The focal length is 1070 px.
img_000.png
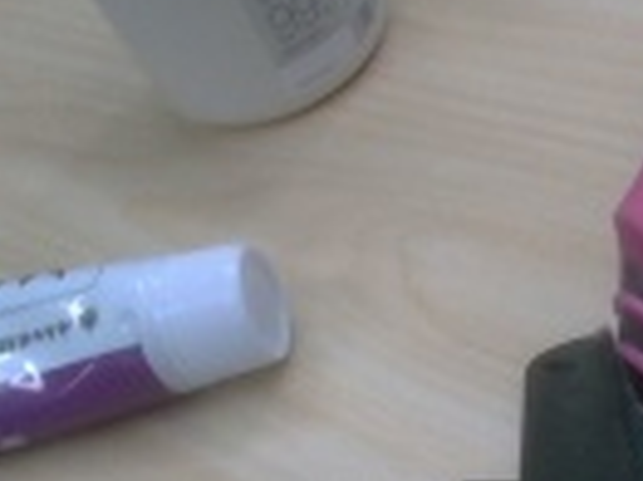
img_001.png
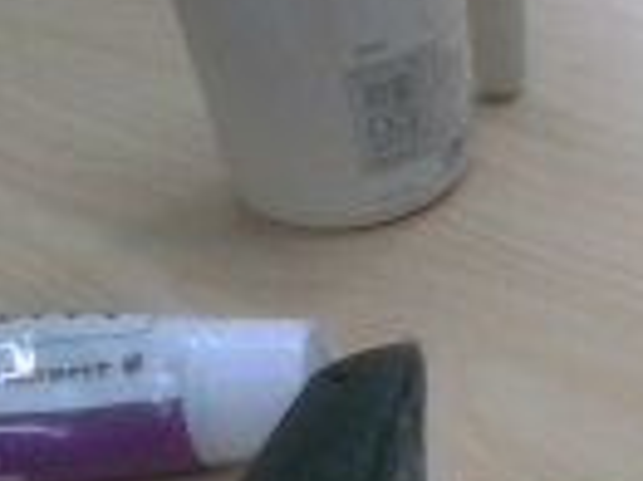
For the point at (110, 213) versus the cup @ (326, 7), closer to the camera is the cup @ (326, 7).
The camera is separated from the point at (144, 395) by 0.21 metres.
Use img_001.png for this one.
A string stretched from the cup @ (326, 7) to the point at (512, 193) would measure 0.08 metres.
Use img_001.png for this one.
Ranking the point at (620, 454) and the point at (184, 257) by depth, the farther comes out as the point at (184, 257).
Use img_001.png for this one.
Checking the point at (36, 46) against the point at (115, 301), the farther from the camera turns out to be the point at (36, 46).
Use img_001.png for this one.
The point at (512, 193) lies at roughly 0.29 metres from the camera.
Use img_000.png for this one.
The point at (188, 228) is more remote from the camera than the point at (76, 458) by 0.04 metres.
